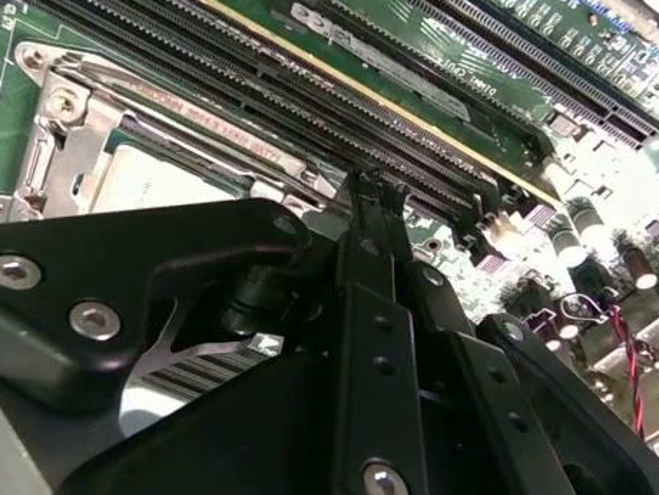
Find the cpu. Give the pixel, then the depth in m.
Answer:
(146,187), 0.163 meters
